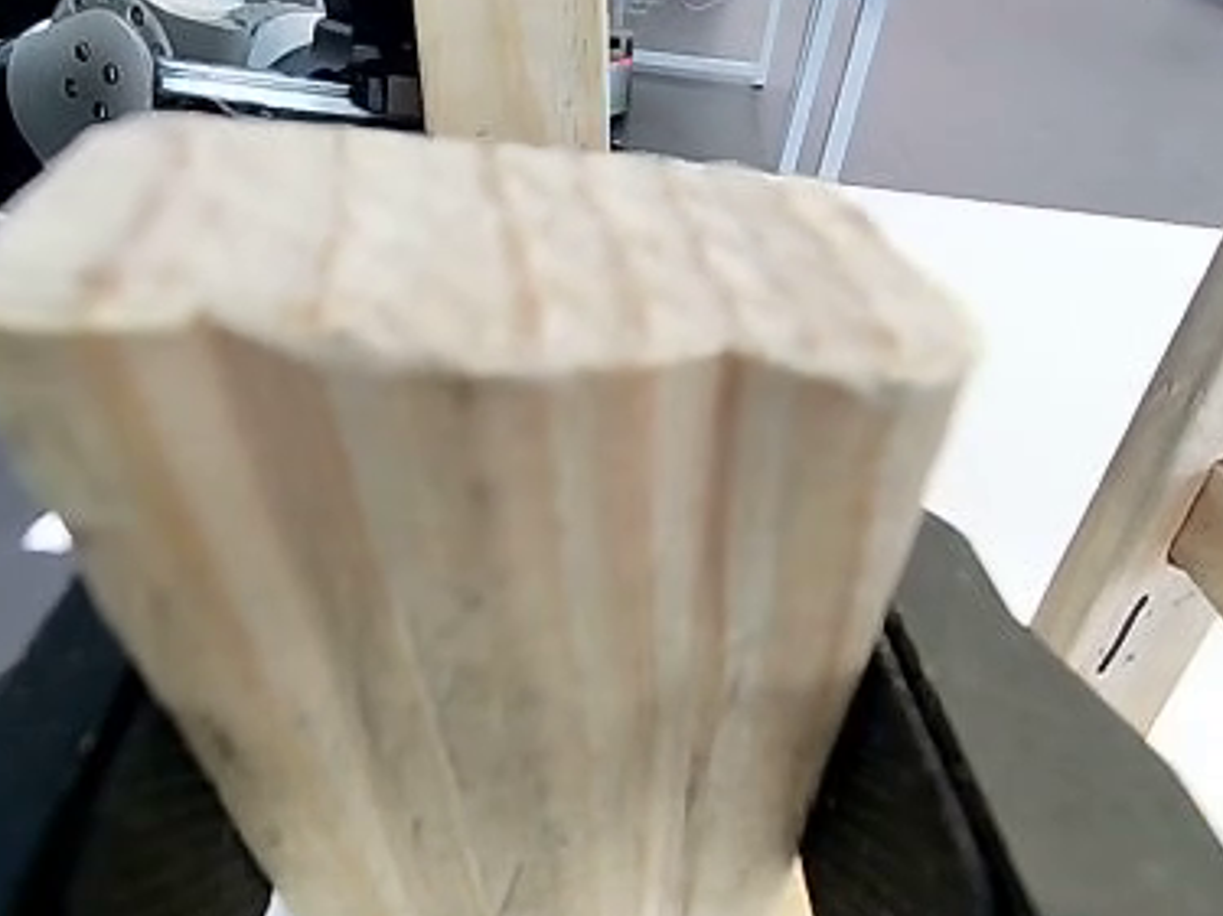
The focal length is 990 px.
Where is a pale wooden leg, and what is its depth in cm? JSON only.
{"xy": [487, 474], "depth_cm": 5.7}
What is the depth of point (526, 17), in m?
0.177
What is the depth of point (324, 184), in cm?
6.2
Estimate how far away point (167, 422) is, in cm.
5.6
